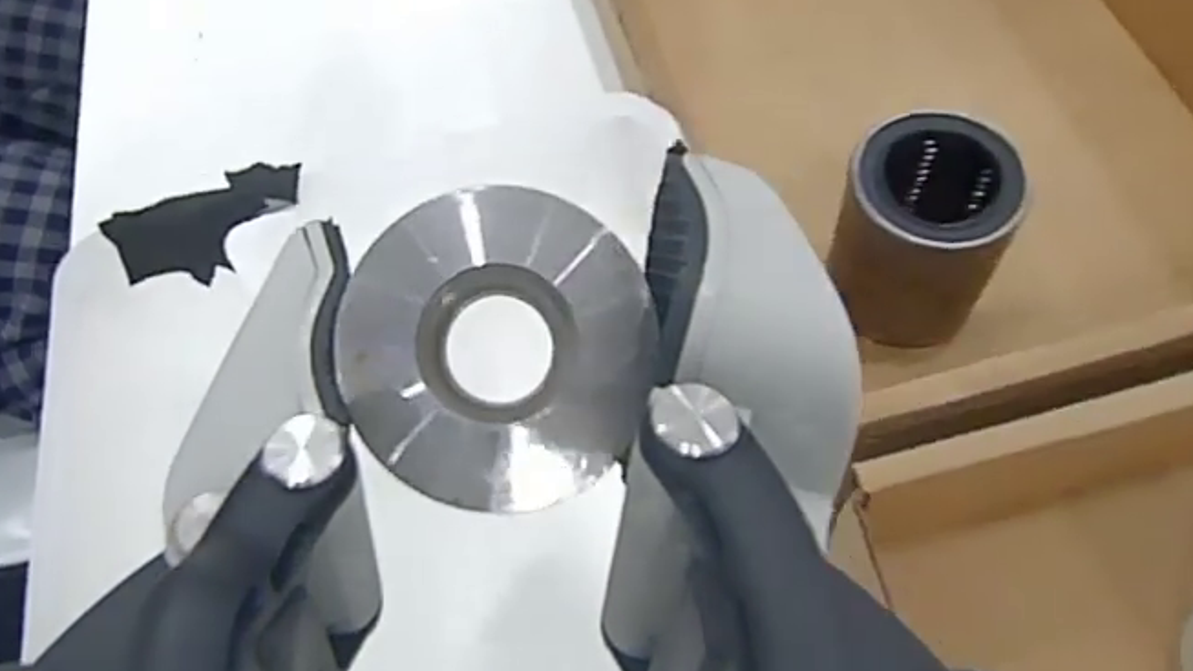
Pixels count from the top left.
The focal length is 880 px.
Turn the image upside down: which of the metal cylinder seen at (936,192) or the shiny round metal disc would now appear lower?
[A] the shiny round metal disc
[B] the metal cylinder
[B]
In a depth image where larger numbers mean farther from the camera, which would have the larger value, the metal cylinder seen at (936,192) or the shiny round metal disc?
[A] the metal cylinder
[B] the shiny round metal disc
[A]
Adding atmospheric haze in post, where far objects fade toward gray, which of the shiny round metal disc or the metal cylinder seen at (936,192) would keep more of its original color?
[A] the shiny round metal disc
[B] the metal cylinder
[A]
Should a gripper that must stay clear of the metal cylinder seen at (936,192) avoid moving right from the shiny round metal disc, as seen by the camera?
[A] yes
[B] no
[A]
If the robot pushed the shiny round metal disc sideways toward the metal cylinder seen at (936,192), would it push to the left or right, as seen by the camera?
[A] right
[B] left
[A]
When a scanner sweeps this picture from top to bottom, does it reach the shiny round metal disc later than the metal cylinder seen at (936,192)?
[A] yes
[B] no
[A]
